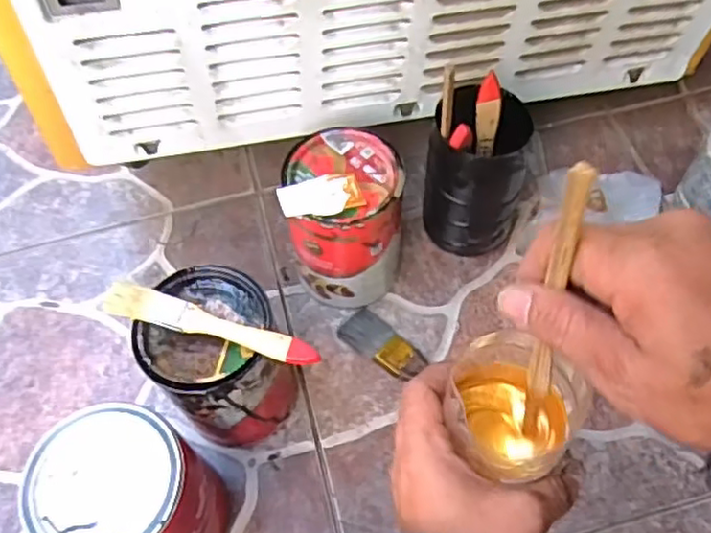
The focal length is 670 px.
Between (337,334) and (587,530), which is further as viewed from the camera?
(337,334)

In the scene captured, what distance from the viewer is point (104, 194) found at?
728 mm

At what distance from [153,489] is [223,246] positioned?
29.1cm

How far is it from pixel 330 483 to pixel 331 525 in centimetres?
3.4

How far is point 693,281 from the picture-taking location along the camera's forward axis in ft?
0.69

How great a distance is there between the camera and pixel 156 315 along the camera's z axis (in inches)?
18.81

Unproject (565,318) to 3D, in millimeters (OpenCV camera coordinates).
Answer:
(75, 19, 240)

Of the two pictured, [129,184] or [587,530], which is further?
[129,184]

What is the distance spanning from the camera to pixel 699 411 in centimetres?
20.7

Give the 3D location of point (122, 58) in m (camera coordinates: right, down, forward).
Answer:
(-0.179, -0.159, 0.514)

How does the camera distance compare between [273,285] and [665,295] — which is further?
[273,285]

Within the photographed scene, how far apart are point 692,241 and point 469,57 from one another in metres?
0.41

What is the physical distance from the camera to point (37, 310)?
65.5 cm

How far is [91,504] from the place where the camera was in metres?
0.43

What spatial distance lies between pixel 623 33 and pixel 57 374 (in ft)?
1.99

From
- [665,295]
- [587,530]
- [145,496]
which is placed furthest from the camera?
[587,530]

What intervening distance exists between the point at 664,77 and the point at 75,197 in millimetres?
627

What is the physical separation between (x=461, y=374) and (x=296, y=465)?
0.776ft

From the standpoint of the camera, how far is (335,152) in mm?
564

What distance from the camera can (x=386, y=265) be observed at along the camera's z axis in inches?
24.41

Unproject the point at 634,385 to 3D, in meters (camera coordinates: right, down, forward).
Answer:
(0.091, 0.039, 0.218)

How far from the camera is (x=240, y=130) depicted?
59.4cm

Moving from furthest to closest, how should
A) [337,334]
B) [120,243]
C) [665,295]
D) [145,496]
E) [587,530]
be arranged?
[120,243], [337,334], [587,530], [145,496], [665,295]
